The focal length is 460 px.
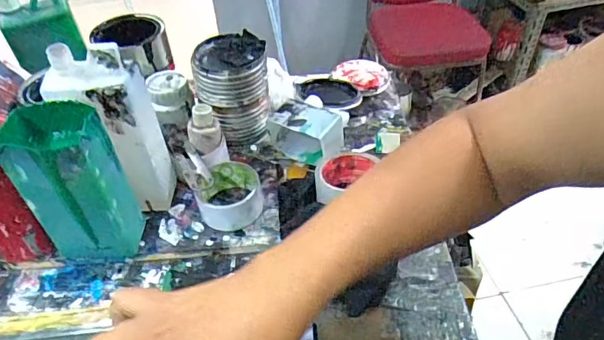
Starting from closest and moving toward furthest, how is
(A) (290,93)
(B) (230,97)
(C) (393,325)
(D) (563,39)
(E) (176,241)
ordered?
(C) (393,325) < (E) (176,241) < (B) (230,97) < (A) (290,93) < (D) (563,39)

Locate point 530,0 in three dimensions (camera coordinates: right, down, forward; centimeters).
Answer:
(87.2, -64.7, 181.7)

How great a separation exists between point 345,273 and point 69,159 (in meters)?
0.300

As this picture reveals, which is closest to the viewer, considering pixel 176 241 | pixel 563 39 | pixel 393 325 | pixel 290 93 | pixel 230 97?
pixel 393 325

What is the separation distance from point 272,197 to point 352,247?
0.318 meters

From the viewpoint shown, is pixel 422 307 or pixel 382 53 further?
pixel 382 53

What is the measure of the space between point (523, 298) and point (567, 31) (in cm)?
114.6

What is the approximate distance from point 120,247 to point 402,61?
65.95 inches

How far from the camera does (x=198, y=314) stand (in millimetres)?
270

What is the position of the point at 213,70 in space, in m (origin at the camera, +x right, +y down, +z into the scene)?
(-0.120, -0.134, 0.632)

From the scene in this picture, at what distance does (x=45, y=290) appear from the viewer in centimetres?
54.5

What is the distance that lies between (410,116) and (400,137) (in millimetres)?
1443

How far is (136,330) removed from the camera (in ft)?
0.921

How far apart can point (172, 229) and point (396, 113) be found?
0.410 metres

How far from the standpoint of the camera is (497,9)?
1.828 meters

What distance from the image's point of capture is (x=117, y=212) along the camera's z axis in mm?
513

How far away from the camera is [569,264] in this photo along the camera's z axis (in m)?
1.462

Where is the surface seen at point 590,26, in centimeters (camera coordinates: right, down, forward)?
(118.0, -58.4, 194.4)

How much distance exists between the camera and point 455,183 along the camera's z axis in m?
0.366

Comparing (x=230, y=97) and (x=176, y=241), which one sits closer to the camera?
(x=176, y=241)

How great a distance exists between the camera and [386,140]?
2.339 feet

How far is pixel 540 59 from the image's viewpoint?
1957mm
